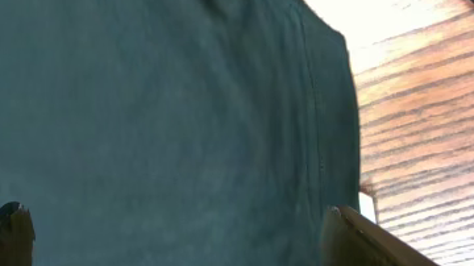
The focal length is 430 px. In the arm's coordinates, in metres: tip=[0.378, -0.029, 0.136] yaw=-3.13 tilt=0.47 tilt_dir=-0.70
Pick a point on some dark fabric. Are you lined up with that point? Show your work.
Dark fabric: at (75, 63)
Going straight down, the gripper lands at: (274, 105)
Error right in the picture ≈ -0.127 m
Error up in the picture ≈ 0.017 m
Picture right, in the arm's axes = (cos(yaw), sin(yaw)) = (cos(-3.13), sin(-3.13)) = (-1.000, -0.012)
Picture up, in the arm's axes = (-sin(yaw), cos(yaw)) = (0.012, -1.000)
Move = error right · picture right + error up · picture up = -0.127 · (-1.000, -0.012) + 0.017 · (0.012, -1.000) = (0.127, -0.015) m
Goal = tip + move = (0.378, -0.029) + (0.127, -0.015) = (0.505, -0.044) m
Distance to move = √(0.127² + (-0.015)²) = 0.128 m
Lined up (within 0.02 m)? 0.128 ≥ 0.02, so no
